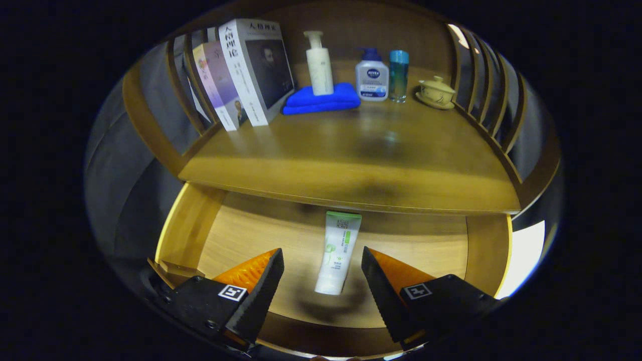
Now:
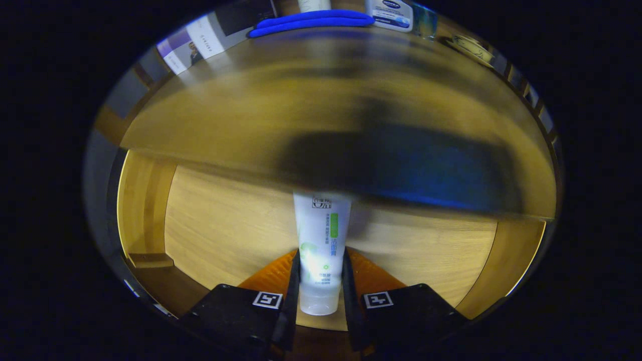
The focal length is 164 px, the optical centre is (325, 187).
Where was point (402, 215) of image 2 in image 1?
[385, 235]
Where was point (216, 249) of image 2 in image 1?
hidden
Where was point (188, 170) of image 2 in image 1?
[233, 209]
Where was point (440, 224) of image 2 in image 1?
[413, 239]
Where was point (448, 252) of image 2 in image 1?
[424, 258]
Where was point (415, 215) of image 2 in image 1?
[393, 235]
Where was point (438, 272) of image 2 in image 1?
hidden
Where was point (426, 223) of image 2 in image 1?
[402, 239]
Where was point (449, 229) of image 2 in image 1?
[421, 242]
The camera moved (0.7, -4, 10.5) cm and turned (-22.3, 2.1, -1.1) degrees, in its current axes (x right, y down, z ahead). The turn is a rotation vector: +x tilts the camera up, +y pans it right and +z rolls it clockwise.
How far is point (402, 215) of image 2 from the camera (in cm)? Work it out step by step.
In image 1: (385, 235)
Lens distortion: too large to triangulate
Estimated depth ≈ 14.6 cm
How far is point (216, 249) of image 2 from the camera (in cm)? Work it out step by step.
In image 1: hidden, so can't triangulate
Estimated depth ≈ 16.1 cm
